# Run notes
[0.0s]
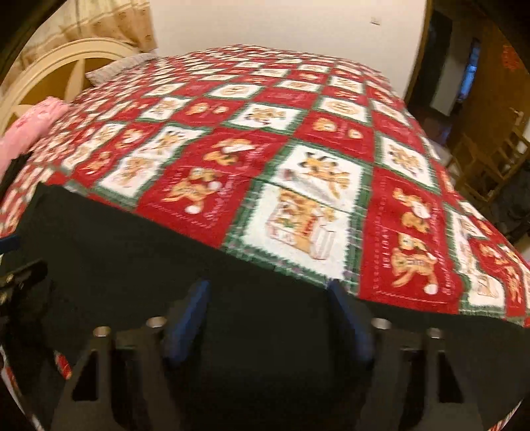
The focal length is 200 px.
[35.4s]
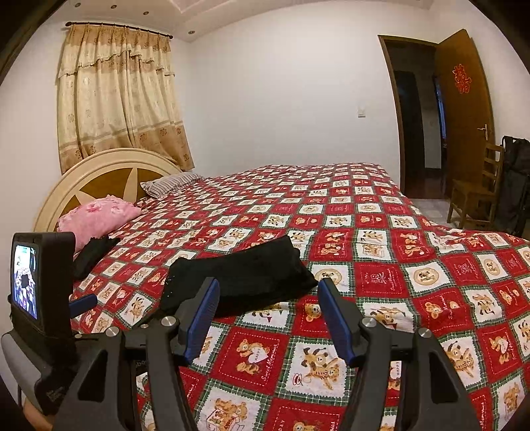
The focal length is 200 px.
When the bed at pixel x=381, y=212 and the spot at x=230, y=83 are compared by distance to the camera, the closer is the bed at pixel x=381, y=212.
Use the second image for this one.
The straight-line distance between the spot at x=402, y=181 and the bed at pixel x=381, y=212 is 2.00 meters.
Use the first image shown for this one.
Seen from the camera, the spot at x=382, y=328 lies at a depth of 0.06 meters.
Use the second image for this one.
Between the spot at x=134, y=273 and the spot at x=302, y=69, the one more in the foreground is the spot at x=134, y=273.
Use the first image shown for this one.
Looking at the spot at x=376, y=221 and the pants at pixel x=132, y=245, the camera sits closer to the pants at pixel x=132, y=245.
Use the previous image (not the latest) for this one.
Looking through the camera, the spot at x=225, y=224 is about 0.14 meters away.
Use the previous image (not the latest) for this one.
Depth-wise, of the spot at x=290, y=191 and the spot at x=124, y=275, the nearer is the spot at x=124, y=275.
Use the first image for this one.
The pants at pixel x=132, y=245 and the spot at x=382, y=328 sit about 0.16 meters from each other.
